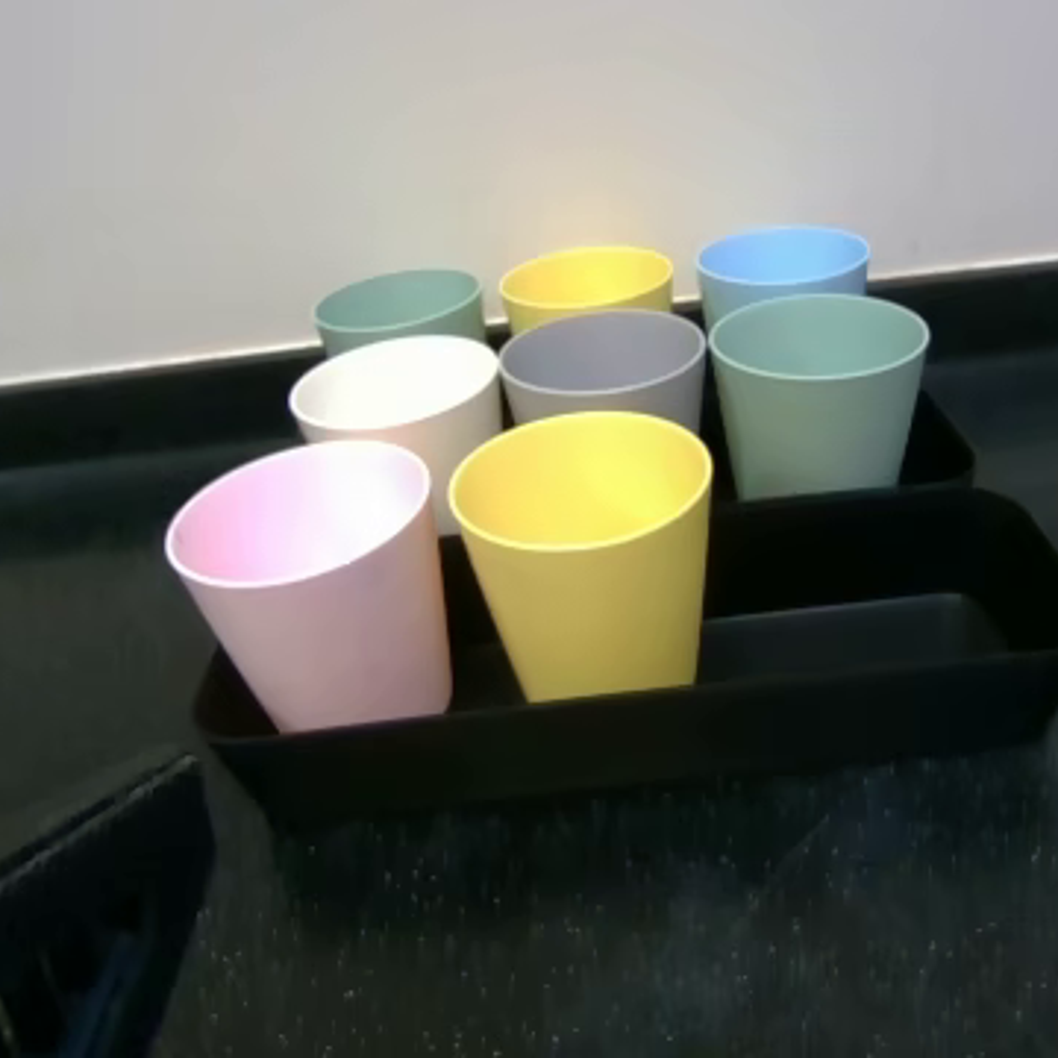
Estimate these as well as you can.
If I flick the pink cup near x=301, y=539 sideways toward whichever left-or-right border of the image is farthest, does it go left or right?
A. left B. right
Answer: B.
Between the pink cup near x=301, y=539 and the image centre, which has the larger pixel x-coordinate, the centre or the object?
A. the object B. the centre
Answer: B.
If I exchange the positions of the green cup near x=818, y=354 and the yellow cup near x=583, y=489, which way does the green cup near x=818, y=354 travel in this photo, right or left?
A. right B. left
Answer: B.
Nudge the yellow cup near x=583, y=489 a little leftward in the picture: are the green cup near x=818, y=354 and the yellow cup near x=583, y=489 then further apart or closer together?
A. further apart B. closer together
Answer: A.
